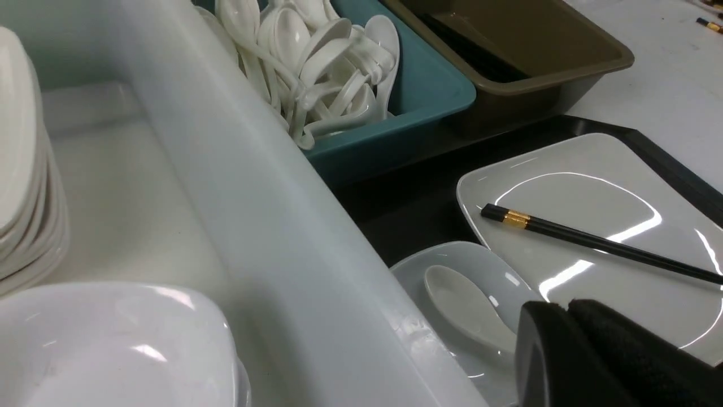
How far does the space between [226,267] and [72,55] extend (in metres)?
0.261

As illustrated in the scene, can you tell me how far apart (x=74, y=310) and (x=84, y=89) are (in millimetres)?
317

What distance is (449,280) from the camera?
0.399 meters

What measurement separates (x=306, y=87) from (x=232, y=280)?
174mm

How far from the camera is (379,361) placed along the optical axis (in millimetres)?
231

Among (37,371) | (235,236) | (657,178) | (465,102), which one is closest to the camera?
(37,371)

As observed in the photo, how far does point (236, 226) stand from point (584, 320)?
0.903ft

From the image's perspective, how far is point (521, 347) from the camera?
4.60 inches

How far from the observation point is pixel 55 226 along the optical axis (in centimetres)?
33.6

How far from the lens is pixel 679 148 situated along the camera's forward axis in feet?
2.059

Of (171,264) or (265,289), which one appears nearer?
(265,289)

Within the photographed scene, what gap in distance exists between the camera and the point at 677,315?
44.4cm

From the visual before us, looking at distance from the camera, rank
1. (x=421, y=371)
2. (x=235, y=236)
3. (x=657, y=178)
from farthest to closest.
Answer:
(x=657, y=178) > (x=235, y=236) > (x=421, y=371)

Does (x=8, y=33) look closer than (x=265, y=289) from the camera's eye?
No

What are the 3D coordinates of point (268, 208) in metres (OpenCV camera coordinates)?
(-0.054, -0.001, 0.293)

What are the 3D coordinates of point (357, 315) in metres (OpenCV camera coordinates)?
(-0.003, 0.049, 0.238)

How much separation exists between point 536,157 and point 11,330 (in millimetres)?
461

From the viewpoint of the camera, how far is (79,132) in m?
0.458

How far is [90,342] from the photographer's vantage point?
0.260m

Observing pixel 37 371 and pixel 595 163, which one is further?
pixel 595 163

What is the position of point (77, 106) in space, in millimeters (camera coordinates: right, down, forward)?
(-267, -96, 479)

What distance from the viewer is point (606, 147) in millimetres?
553

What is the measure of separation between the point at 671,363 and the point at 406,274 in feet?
0.998
